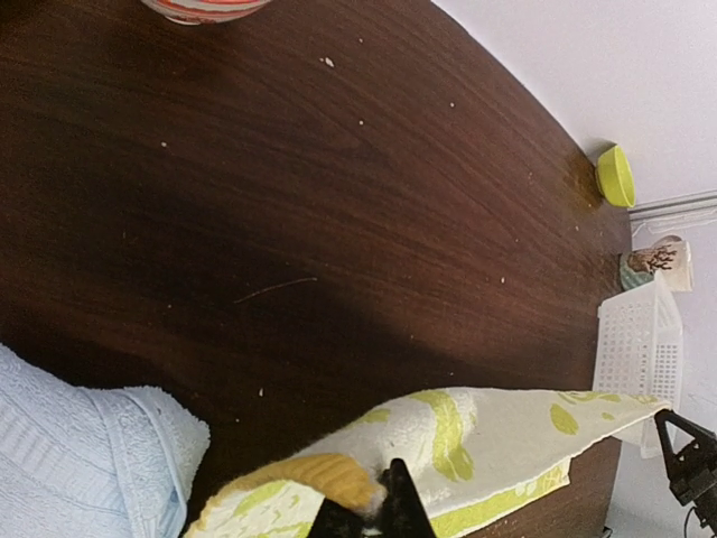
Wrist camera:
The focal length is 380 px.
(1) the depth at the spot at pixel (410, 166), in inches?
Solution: 11 inches
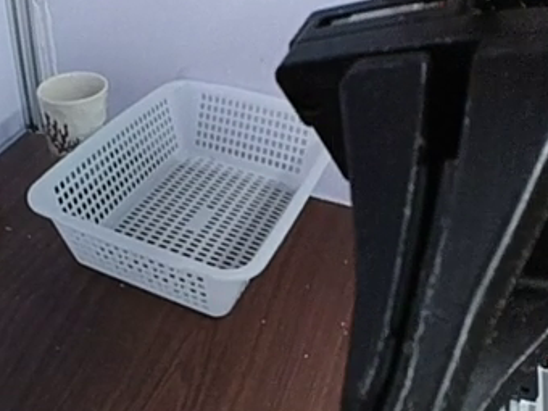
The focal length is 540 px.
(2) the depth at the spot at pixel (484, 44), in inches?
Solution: 4 inches
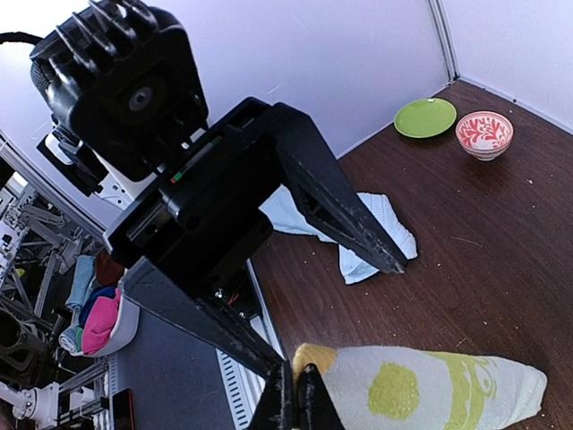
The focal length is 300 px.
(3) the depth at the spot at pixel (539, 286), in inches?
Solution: 13 inches
